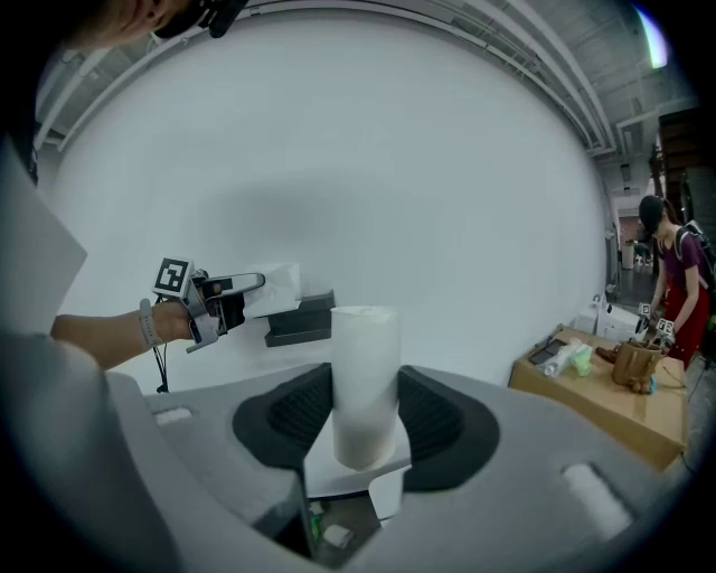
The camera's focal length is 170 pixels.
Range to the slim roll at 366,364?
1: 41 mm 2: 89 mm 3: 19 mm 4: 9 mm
2
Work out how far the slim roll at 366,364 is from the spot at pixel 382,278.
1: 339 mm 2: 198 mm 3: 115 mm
1
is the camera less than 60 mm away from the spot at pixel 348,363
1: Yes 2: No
2
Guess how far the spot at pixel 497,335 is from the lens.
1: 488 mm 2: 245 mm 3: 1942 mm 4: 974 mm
1
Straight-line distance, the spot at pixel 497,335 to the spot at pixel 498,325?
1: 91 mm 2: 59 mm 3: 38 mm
3
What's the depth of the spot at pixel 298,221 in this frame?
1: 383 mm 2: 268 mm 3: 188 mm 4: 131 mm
1
